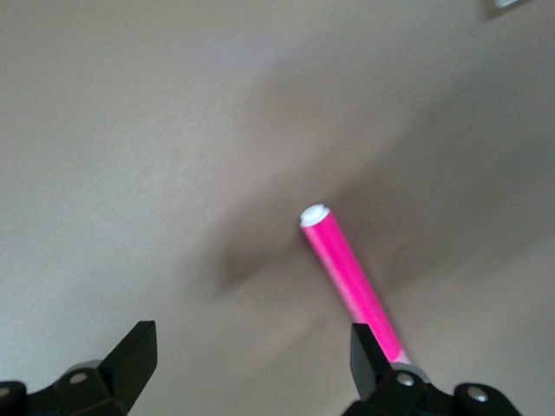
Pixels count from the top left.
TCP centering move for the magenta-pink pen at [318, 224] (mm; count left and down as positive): [-31, -51]
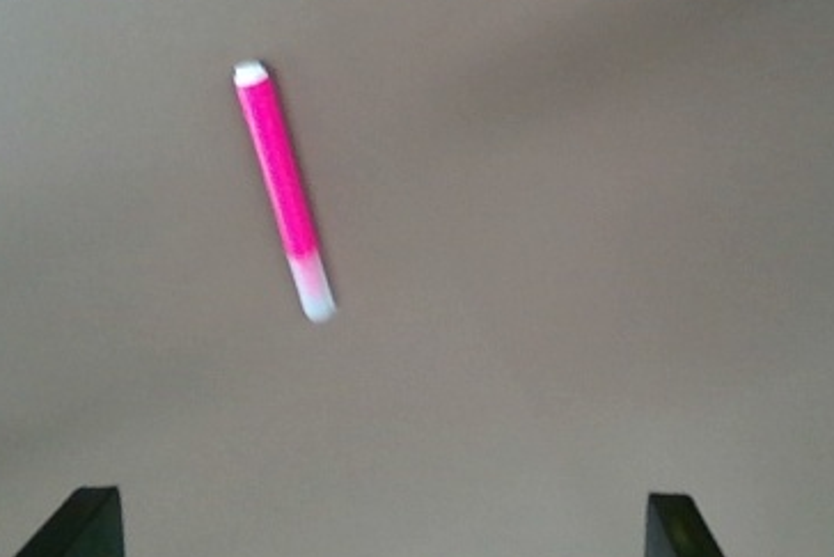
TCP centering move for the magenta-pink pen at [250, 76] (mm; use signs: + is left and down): [78, -82]
